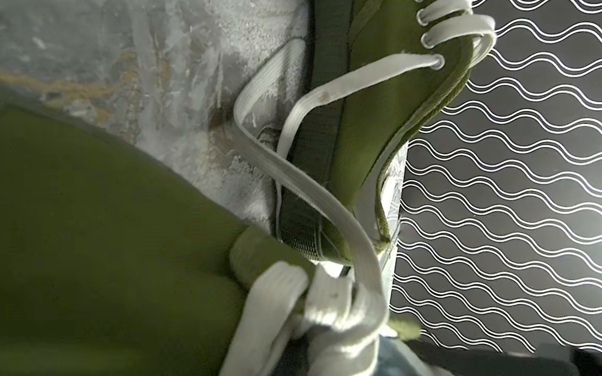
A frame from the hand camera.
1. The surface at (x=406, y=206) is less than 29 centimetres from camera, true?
no
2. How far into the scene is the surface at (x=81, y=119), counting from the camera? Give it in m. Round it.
0.10 metres
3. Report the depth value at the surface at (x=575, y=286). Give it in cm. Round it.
62 centimetres
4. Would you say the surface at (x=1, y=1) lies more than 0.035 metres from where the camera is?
yes
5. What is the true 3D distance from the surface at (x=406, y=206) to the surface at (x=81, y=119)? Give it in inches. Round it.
27 inches
